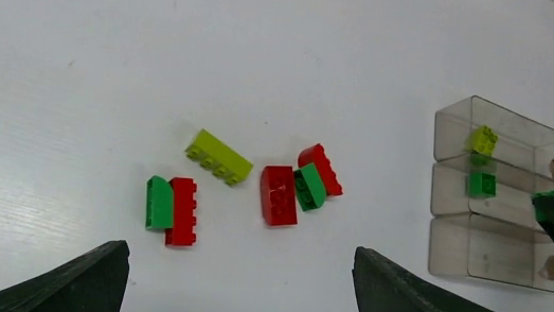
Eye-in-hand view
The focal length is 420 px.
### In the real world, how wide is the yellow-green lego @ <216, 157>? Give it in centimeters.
It's about 2.9 cm across.

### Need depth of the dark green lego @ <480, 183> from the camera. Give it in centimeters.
About 57.7 cm from the camera.

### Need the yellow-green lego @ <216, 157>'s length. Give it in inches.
2.4 in.

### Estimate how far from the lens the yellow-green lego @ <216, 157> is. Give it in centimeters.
40.5 cm from the camera.

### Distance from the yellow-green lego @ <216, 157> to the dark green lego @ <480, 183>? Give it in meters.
Looks like 0.392 m.

